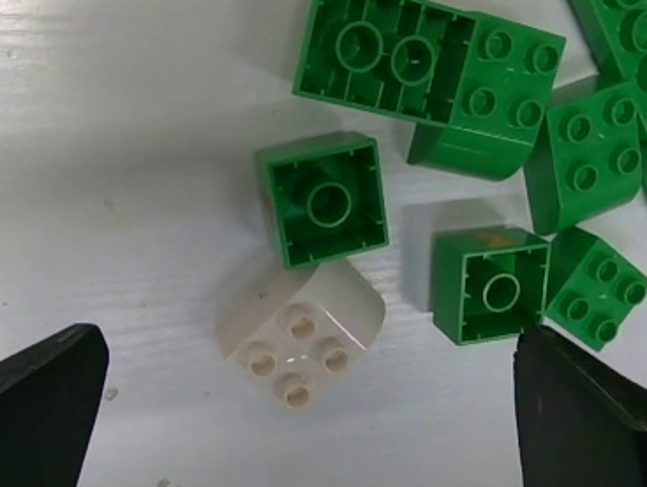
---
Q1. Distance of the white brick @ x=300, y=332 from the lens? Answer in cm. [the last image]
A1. That's 20.5 centimetres.

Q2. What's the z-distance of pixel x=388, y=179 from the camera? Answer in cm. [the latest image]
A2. I'd estimate 22.1 centimetres.

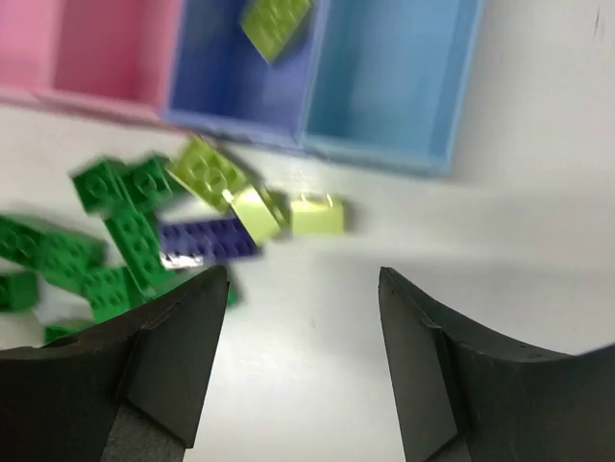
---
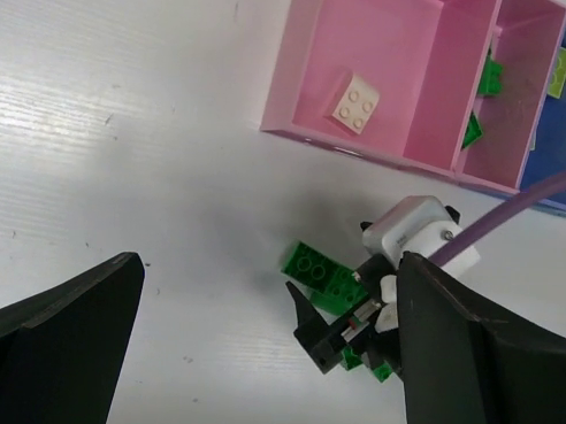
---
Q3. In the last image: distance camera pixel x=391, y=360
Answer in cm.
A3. The depth is 28.3 centimetres.

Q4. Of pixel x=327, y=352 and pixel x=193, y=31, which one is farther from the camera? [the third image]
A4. The more distant is pixel x=193, y=31.

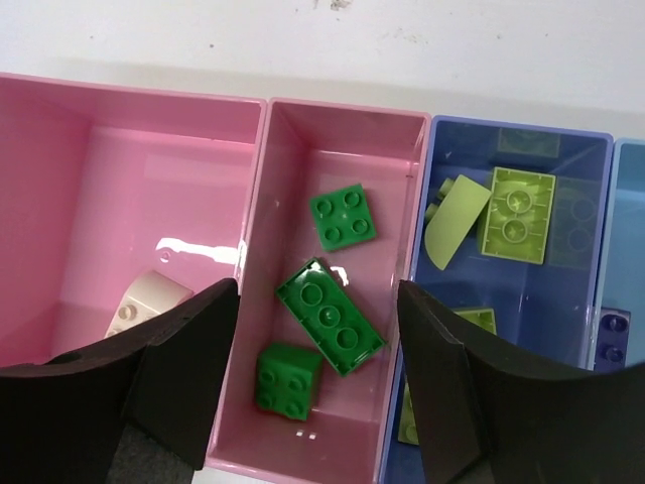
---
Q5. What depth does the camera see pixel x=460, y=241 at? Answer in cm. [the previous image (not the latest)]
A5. 22.4 centimetres from the camera.

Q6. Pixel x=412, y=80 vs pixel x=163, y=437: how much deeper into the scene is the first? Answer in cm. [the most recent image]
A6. The gap is 15.9 centimetres.

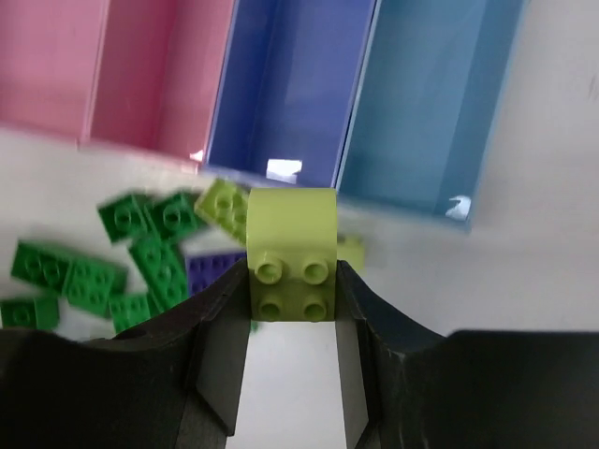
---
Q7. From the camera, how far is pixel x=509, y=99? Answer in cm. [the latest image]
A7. The camera is 25.2 centimetres from pixel x=509, y=99.

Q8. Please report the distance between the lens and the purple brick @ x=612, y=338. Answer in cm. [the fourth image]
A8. Maybe 20.8 centimetres.

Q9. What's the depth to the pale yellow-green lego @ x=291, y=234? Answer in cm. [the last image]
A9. About 12.9 centimetres.

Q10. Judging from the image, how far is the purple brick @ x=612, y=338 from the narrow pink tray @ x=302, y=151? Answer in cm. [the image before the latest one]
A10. approx 20.0 centimetres

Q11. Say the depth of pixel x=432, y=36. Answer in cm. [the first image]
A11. Approximately 19.7 centimetres.

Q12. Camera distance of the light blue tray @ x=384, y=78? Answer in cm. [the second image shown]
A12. It's 24.4 centimetres away.

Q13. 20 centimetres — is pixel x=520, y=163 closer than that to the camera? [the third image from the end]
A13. No

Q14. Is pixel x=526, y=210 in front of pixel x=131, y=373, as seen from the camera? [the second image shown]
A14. No

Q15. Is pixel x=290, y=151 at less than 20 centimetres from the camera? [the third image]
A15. No

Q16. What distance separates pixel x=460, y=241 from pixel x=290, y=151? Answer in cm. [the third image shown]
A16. Looks like 20.3 centimetres.

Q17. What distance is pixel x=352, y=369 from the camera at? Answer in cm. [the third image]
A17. The camera is 45.3 centimetres from pixel x=352, y=369.

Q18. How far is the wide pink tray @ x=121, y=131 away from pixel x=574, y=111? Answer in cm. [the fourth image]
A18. roughly 28.7 centimetres

